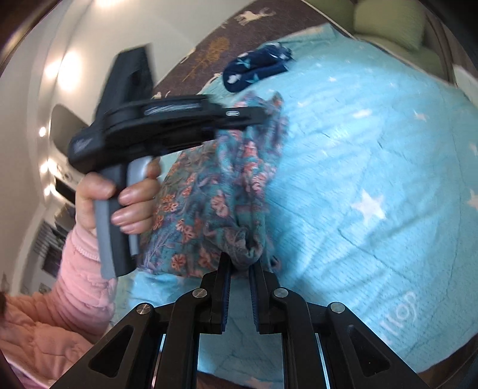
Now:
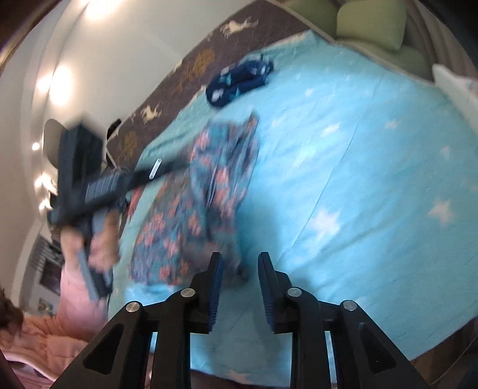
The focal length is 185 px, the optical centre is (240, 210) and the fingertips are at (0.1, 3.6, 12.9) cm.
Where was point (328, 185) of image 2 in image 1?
[368, 169]
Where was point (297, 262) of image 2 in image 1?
[343, 248]
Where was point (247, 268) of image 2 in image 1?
[281, 255]
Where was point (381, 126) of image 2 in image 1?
[411, 117]
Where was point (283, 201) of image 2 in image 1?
[321, 180]
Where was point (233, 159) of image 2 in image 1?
[261, 134]
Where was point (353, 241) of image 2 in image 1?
[401, 227]
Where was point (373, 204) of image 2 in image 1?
[416, 190]
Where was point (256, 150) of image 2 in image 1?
[285, 128]
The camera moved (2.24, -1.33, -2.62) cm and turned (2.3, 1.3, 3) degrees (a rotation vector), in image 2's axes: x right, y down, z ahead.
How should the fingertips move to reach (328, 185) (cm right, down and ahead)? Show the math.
Match in image 1: (368, 169)
Lens distortion: too large to triangulate
Depth by eye: about 15.5 cm
Right of the camera: about 8.1 cm
Down from the camera: about -2.3 cm
From the fingertips = (right, down, depth) - fingertips = (8.1, -2.3, 15.5) - (0.1, 3.6, 12.9) = (8.0, -5.9, 2.6) cm
Would the fingertips close on that exact spot? no
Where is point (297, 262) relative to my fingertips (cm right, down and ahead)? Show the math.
Match in image 1: (343, 248)
Lens distortion: too large to triangulate
Depth by eye: about 13.2 cm
Right of the camera: about 4.3 cm
Down from the camera: about 4.0 cm
From the fingertips = (right, down, depth) - fingertips = (4.3, 4.0, 13.2) - (0.1, 3.6, 12.9) = (4.2, 0.4, 0.3) cm
Would the fingertips close on that exact spot? maybe
